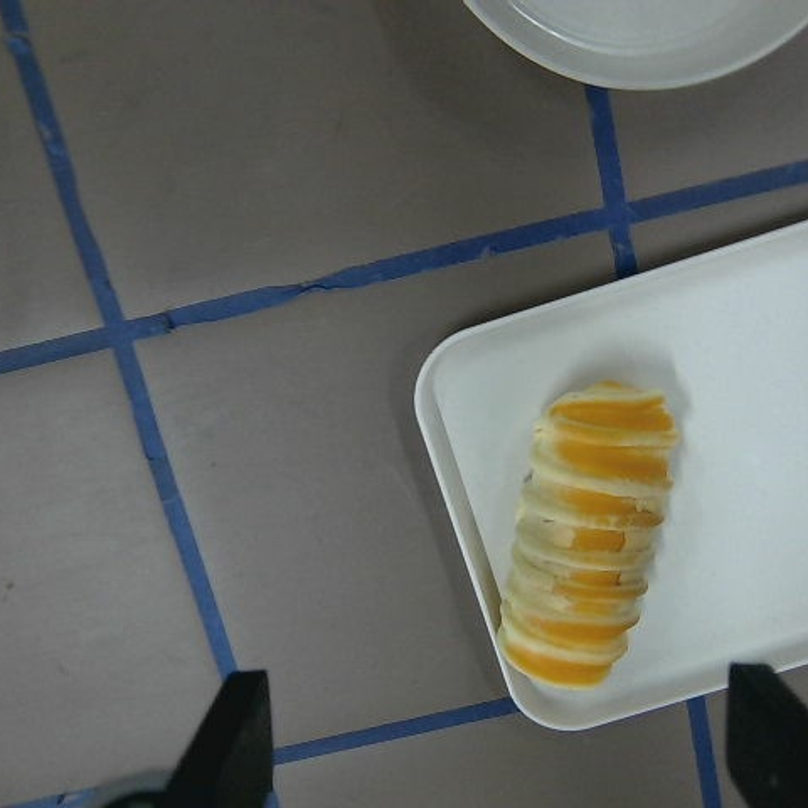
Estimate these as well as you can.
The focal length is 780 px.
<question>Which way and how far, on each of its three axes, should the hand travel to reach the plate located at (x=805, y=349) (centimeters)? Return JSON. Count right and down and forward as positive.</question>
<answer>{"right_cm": 16.4, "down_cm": -6.0, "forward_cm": 22.3}</answer>
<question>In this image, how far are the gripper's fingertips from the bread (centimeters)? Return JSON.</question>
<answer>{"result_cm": 19.6}</answer>
